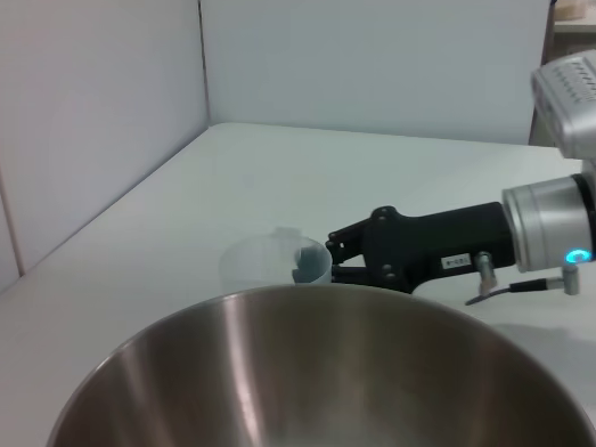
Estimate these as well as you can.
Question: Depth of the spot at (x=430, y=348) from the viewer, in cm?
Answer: Approximately 38.3 centimeters

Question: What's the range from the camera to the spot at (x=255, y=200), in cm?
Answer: Approximately 69.9 centimeters

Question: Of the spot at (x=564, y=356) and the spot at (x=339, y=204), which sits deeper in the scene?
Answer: The spot at (x=339, y=204)

